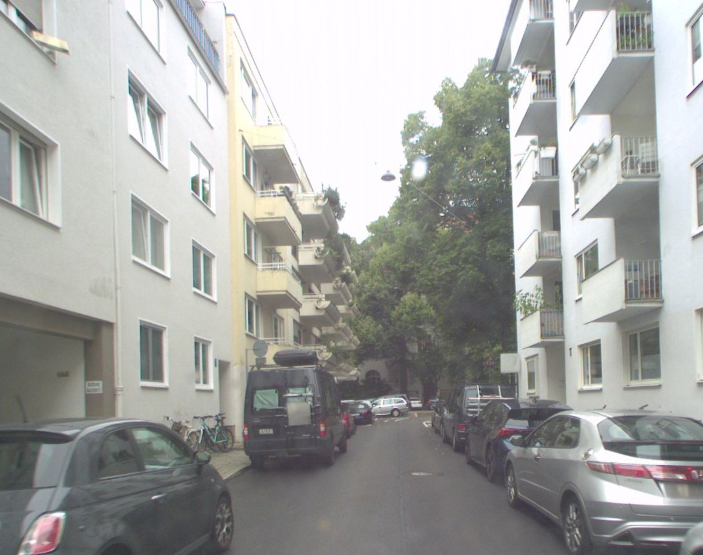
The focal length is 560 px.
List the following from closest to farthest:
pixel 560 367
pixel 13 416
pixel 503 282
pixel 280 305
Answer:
pixel 13 416 → pixel 560 367 → pixel 280 305 → pixel 503 282

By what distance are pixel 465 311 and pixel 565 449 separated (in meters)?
27.3

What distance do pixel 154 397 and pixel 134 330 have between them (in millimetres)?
1715

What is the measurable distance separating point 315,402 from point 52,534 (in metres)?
9.35

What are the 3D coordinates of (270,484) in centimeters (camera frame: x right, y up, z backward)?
(-155, -389, -1038)

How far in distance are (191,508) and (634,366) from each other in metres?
12.0

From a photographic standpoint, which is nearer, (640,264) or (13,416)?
(13,416)

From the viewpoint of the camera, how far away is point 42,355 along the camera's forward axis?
1162 cm

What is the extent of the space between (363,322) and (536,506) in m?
52.0

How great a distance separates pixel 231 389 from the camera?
1913 cm

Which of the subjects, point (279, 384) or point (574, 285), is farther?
point (574, 285)

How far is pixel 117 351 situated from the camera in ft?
39.3

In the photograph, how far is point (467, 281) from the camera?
95.2ft

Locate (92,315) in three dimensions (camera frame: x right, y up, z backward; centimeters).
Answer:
(-486, -76, -1109)

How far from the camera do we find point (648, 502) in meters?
4.44

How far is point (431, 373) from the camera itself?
5858cm

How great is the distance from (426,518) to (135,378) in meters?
8.26

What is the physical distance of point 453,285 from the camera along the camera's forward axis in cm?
2998

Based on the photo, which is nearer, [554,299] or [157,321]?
[157,321]

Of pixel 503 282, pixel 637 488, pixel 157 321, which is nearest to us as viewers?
pixel 637 488

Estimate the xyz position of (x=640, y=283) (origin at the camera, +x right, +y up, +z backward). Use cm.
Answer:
(726, -15, -1400)

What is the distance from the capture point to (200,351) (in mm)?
16810

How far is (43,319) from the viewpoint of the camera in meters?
9.97
